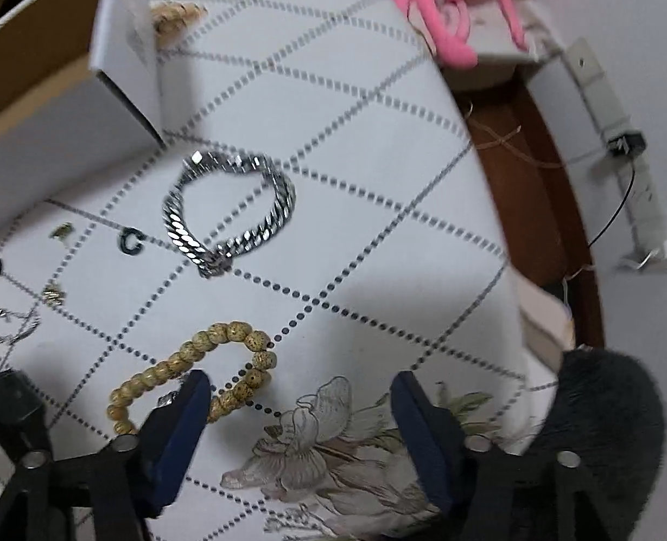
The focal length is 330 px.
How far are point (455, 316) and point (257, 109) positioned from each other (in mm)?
147

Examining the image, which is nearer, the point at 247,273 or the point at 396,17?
the point at 247,273

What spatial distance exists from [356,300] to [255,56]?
0.492 ft

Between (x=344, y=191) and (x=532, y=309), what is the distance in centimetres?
16.0

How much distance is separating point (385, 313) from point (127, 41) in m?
0.182

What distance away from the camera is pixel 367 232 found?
15.8 cm

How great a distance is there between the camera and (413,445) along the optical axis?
0.088m

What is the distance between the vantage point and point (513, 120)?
65.5cm

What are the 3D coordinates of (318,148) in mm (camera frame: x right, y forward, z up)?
(-7, 160, 61)

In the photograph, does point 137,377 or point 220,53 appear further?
point 220,53

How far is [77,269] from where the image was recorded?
14.3cm

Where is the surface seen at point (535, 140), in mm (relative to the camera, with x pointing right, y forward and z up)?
(469, 624, 301)

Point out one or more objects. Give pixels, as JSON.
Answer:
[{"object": "silver chain bracelet", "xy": [227, 209]}, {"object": "wooden bead bracelet", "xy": [218, 335]}, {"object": "dark fuzzy cover", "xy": [601, 420]}]

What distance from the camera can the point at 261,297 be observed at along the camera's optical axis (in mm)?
151

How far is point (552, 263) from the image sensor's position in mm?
634

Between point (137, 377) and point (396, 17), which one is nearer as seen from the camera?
point (137, 377)

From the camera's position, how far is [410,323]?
0.156m

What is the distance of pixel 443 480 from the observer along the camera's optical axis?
0.067 metres
